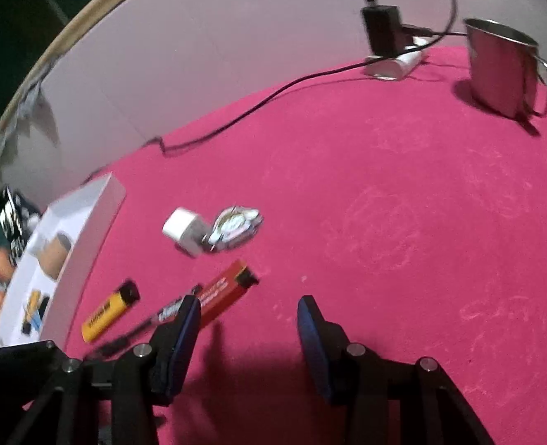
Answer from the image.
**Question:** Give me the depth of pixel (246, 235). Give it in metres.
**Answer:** Pixel (246, 235) sits 0.18 metres from the camera.

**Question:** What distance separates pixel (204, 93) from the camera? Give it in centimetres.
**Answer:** In camera coordinates, pixel (204, 93) has a depth of 36 centimetres.

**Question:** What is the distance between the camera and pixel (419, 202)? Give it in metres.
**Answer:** The distance between the lens and pixel (419, 202) is 0.15 metres.

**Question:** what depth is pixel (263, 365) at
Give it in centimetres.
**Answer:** From where the picture was taken, pixel (263, 365) is about 13 centimetres away.

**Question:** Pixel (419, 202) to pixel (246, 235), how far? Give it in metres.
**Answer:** Straight-line distance, pixel (419, 202) to pixel (246, 235): 0.13 metres.

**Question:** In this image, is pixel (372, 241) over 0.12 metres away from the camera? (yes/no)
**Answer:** yes

